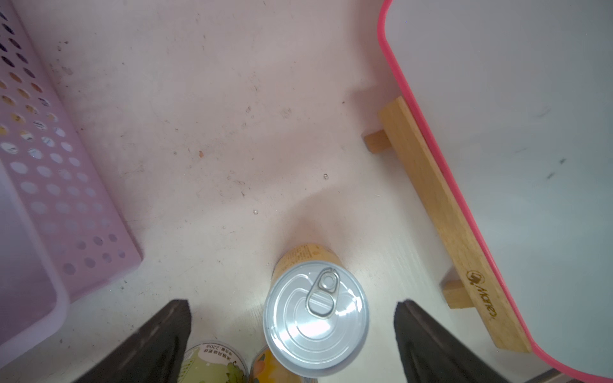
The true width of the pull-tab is 2.1 cm.
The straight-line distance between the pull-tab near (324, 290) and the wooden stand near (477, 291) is 11.5 cm.
